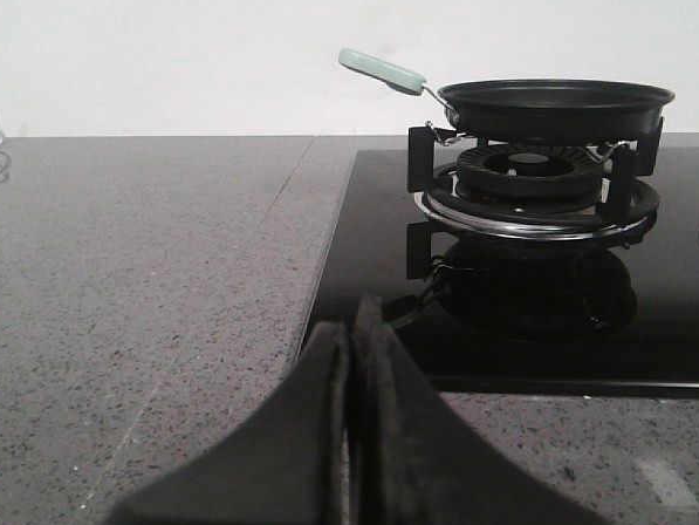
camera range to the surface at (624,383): 24.9 centimetres
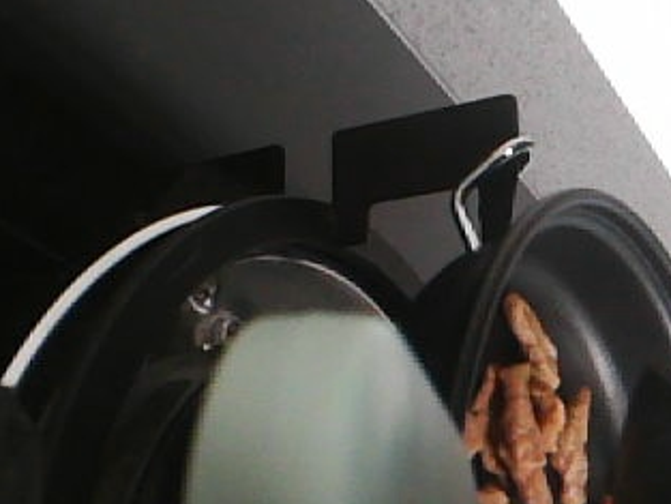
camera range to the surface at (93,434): 18.7 centimetres
